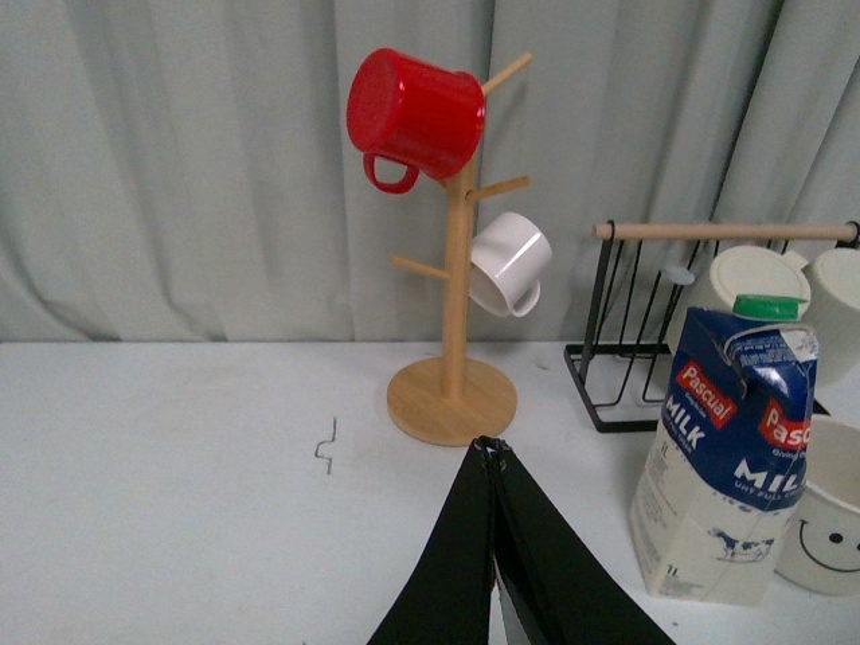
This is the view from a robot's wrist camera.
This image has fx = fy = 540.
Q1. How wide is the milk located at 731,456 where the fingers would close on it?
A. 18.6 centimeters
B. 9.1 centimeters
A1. B

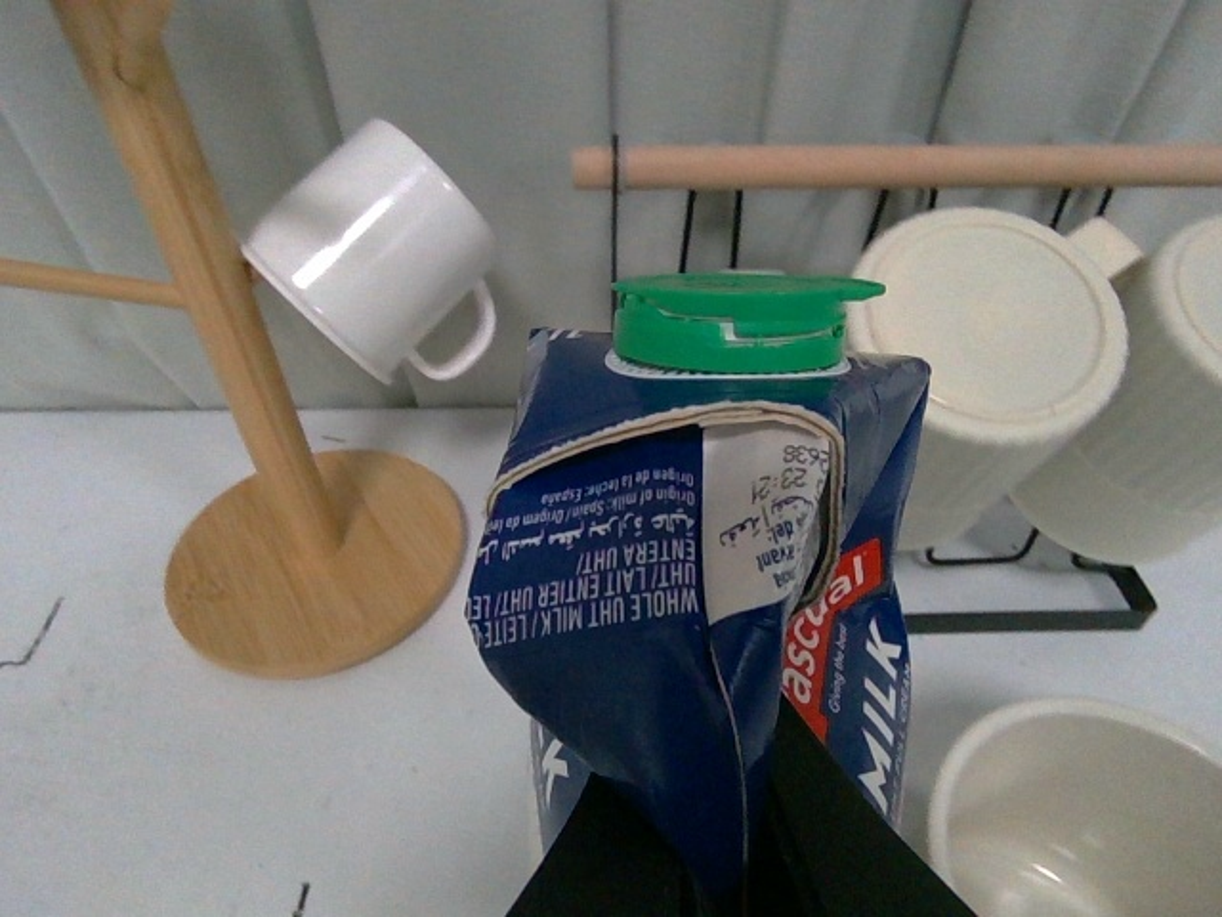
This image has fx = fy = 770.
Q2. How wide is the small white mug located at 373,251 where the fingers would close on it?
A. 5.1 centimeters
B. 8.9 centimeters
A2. B

